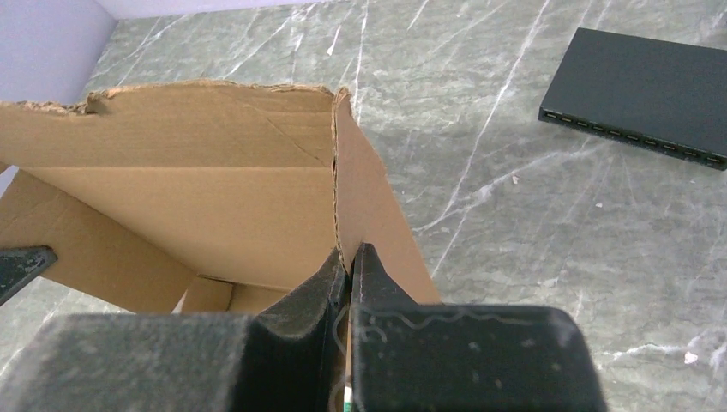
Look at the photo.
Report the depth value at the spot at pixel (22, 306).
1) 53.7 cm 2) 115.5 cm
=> 1
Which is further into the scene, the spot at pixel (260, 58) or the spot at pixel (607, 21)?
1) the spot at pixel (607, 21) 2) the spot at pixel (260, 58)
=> 2
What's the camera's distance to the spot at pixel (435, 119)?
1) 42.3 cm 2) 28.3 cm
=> 1
